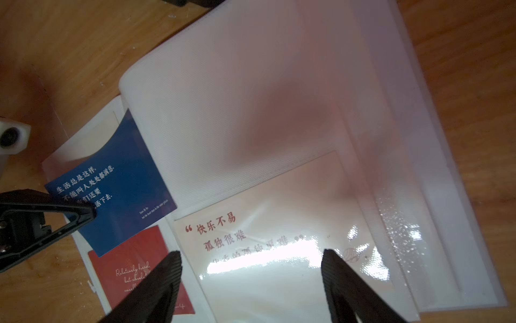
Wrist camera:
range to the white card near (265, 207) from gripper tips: 5cm.
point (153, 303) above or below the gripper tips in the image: Below.
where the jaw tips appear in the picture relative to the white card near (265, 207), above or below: Below.
